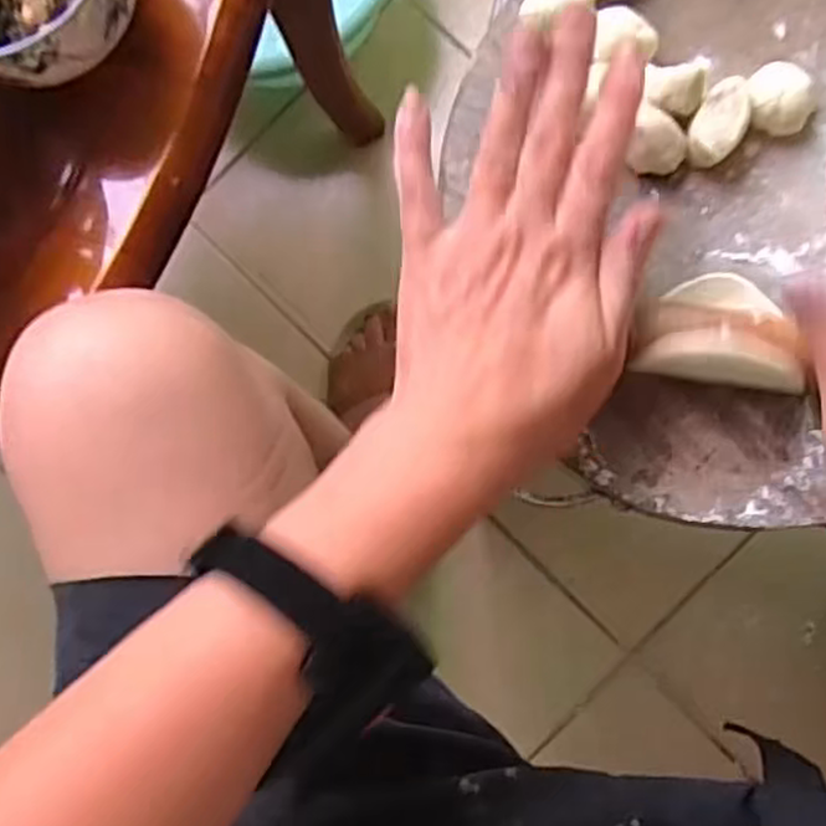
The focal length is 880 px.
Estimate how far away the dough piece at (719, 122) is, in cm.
36.7
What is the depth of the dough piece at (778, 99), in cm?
36.7
